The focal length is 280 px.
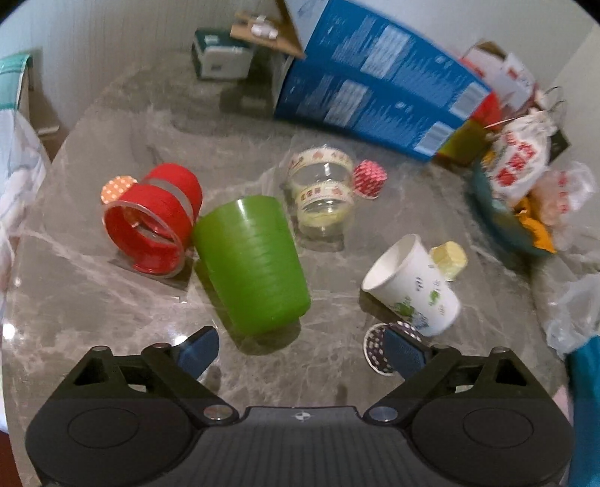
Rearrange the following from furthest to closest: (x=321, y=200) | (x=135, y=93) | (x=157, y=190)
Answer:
(x=135, y=93)
(x=321, y=200)
(x=157, y=190)

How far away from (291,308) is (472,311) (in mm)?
276

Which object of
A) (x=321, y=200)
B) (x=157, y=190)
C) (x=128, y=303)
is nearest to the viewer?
(x=157, y=190)

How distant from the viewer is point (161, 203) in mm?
165

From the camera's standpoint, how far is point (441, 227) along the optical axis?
0.381 meters

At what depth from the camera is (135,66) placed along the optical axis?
0.354m

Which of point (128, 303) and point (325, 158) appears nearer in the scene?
point (128, 303)

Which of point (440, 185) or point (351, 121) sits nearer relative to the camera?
point (351, 121)

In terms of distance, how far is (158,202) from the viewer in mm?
163

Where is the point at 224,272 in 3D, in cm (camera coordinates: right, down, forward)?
(-5.0, 0.5, 18.0)

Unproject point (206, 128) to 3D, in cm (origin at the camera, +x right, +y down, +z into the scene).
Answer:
(-12.0, -17.7, 31.7)

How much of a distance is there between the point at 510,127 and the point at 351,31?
32.2cm

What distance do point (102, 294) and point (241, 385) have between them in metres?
0.134

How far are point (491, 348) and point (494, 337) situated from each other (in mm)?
21

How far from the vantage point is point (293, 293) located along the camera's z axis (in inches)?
7.19

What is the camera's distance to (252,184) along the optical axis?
29.3 cm

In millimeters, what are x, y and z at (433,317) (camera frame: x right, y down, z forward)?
(122, 47, 231)

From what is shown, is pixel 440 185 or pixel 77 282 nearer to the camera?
pixel 77 282

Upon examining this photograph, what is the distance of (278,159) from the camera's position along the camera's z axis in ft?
1.074

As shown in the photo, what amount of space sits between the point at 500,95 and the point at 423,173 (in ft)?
1.238

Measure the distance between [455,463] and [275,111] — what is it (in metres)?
0.430

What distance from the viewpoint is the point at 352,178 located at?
26.6cm

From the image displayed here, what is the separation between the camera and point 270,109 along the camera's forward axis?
1.260 feet
